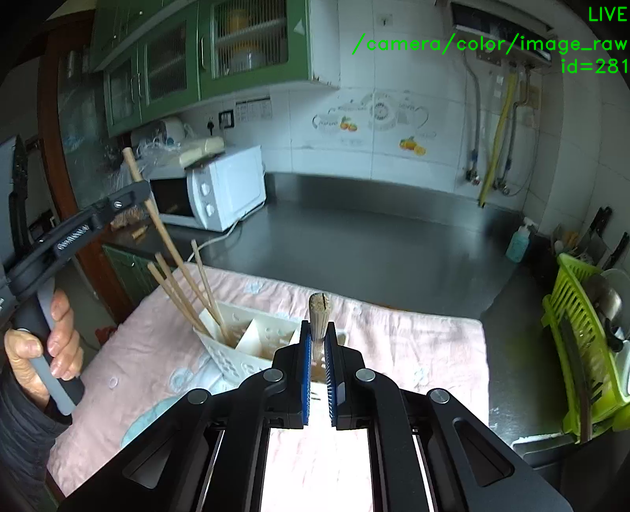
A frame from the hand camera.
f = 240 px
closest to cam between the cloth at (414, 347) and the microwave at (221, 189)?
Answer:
the cloth
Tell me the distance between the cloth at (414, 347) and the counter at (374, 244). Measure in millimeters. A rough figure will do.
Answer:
384 millimeters
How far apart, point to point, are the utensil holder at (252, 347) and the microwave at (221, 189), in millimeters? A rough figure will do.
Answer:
589 millimeters
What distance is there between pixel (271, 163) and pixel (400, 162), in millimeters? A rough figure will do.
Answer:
539 millimeters
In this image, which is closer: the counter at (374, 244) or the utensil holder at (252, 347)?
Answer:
the utensil holder
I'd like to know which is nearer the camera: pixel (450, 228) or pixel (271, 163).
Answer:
pixel (450, 228)
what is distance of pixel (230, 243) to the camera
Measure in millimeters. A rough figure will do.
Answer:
747 millimeters
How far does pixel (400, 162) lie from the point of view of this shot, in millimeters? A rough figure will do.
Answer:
804 millimeters
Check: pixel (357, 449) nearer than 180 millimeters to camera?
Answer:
no
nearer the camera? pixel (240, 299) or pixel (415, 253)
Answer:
pixel (240, 299)
